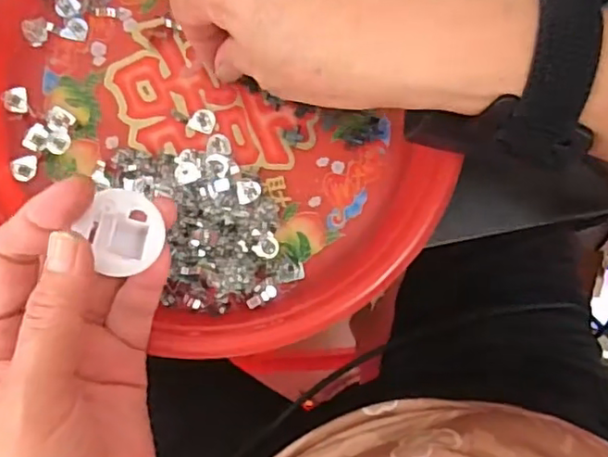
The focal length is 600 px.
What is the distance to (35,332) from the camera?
0.660 feet

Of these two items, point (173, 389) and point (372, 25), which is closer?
point (372, 25)

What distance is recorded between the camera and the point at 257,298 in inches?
11.26

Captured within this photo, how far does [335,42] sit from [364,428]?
0.256 m

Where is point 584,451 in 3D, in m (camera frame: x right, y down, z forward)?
(0.158, 0.125, 0.337)

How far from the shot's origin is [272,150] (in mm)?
304

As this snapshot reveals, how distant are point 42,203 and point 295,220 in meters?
0.120

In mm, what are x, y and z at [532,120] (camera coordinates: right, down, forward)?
(76, -36, 196)

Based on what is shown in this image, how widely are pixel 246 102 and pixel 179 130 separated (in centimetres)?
3.6

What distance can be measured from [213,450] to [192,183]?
1.034 ft

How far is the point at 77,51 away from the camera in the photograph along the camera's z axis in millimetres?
308

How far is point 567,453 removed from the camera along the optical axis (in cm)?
33.2

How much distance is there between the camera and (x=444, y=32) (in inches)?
7.56

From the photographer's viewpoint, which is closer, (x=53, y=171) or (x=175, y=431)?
(x=53, y=171)

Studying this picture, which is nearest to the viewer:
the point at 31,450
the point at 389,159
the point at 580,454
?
the point at 31,450

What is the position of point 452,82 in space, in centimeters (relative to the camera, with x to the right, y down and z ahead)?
(4.8, -4.8, 19.3)

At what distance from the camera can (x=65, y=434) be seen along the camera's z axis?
20.3 cm

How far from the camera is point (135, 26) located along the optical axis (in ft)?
1.018

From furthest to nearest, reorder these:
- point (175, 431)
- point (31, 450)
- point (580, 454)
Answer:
1. point (175, 431)
2. point (580, 454)
3. point (31, 450)

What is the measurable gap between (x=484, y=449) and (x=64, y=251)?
0.775 feet

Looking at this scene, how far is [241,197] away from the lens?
0.971 ft

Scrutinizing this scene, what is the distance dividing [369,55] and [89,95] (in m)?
0.170

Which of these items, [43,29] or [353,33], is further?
[43,29]
